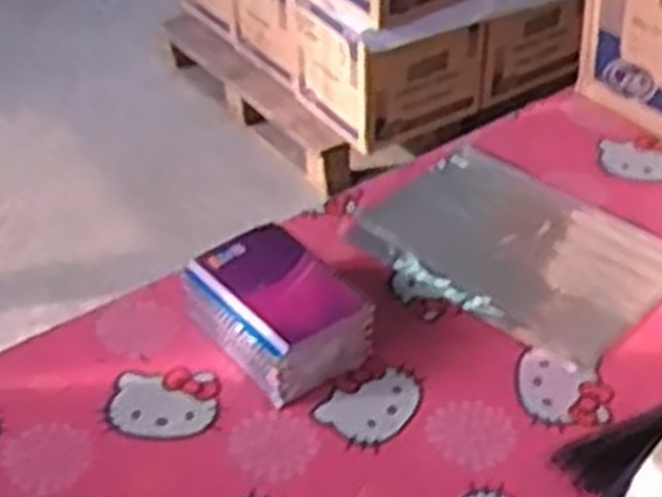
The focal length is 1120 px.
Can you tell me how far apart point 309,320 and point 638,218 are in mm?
353

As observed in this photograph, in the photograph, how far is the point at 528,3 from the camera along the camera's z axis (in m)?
2.59

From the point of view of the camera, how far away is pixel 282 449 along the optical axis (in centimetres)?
83.0

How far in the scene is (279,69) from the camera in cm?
286.6

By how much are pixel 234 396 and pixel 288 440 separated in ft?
0.20

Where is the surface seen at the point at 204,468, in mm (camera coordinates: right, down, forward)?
(-93, 161, 822)

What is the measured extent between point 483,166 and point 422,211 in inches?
2.95

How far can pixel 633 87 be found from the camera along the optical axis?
1.14 metres

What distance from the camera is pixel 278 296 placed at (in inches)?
35.20

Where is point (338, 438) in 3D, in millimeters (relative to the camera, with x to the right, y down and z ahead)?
(6, 144, 842)

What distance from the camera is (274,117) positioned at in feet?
9.25

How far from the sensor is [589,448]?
777 millimetres

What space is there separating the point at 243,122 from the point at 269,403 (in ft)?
6.86

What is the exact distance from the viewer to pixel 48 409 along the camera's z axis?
875 millimetres

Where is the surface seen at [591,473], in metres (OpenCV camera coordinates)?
(0.183, 0.158, 0.771)

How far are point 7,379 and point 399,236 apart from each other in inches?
15.32

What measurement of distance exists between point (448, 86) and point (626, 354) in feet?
5.90

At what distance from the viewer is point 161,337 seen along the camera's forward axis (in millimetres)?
940
